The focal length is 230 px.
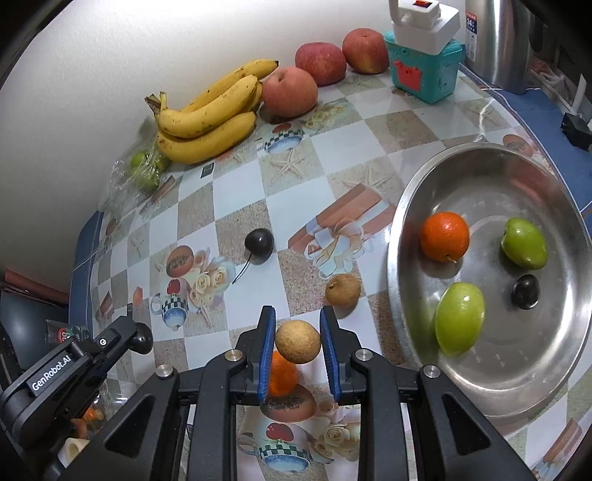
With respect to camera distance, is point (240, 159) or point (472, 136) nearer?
point (472, 136)

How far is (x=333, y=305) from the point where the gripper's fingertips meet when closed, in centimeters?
6.0

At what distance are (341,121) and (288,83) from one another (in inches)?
3.15

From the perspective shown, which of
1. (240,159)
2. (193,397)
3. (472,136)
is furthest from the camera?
(240,159)

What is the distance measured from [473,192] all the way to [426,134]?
0.082 meters

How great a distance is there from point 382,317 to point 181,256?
23.6 centimetres

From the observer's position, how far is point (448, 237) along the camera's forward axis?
0.131 metres

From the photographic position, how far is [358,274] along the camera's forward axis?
18.1cm

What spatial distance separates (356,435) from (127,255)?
40.3cm

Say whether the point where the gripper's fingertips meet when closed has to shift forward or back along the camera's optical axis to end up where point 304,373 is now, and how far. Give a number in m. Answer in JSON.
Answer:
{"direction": "forward", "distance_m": 0.042}

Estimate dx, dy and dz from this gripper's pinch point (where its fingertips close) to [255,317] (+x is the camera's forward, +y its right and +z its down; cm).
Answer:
(7.3, -3.8, 2.1)

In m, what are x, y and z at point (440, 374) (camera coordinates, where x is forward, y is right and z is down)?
(0.062, 0.053, 0.044)

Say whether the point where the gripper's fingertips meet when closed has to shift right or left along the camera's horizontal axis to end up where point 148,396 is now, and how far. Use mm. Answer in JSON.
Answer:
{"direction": "left", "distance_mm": 49}

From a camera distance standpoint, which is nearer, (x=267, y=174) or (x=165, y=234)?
(x=267, y=174)

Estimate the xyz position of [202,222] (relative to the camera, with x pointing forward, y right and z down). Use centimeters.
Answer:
(25.8, -11.3, -3.9)

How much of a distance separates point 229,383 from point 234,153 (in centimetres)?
28.5

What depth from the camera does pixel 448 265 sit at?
6.10 inches

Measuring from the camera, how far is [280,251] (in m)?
0.211

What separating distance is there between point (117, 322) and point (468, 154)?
32.7 centimetres

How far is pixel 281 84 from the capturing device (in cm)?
21.6

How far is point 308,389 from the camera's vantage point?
0.545 ft

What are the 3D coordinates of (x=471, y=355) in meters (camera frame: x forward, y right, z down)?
(0.126, 0.140, 0.080)

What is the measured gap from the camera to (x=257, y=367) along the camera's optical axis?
0.075 meters

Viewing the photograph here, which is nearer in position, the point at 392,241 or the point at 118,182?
the point at 392,241

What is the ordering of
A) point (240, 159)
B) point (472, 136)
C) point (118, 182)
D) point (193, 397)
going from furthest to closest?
point (118, 182) > point (240, 159) > point (472, 136) > point (193, 397)

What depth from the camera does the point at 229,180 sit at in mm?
259

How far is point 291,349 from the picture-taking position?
113mm
